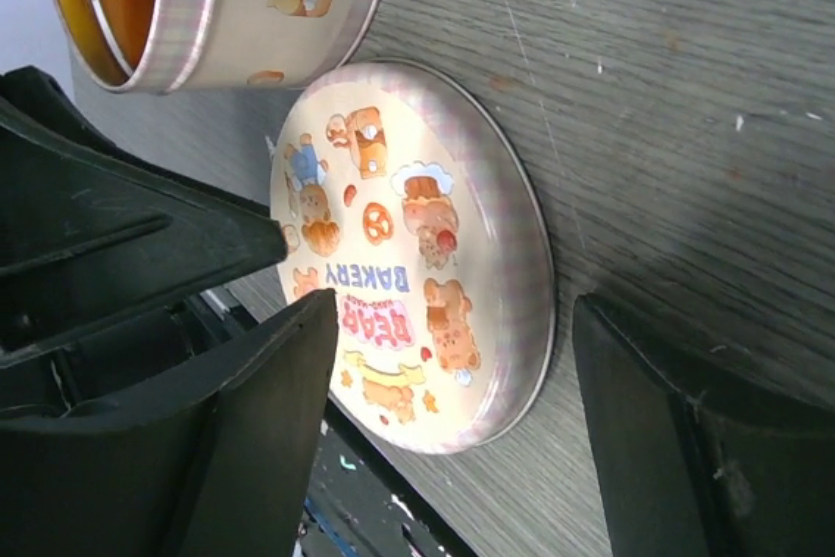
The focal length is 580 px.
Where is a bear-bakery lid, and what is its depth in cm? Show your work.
Position in the image: (406, 207)
Edge pixels: (350, 66), (476, 444)
Size in the image = √((476 - 350)² + (444 - 66)²) = 398 px
Real size ≈ 12.3 cm
Depth = focal length × real size / size in the image = 580 × 12.3 / 398 = 17.9 cm
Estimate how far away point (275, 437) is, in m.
0.103
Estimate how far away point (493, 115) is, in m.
0.161
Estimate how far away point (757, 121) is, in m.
0.113
